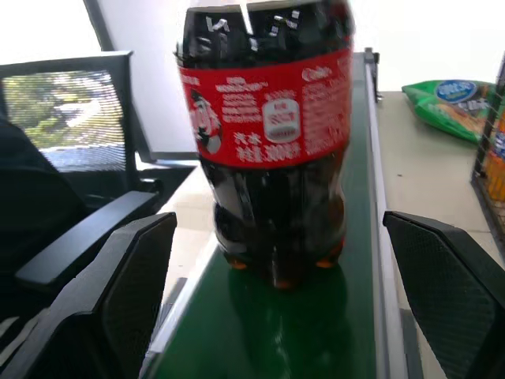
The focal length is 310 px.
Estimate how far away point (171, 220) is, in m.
0.100
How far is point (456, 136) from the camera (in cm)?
38.2
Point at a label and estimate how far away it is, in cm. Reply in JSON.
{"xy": [279, 114], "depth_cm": 9.6}
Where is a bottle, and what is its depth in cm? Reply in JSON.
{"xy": [265, 65], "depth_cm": 8.8}
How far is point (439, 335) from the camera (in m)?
0.073
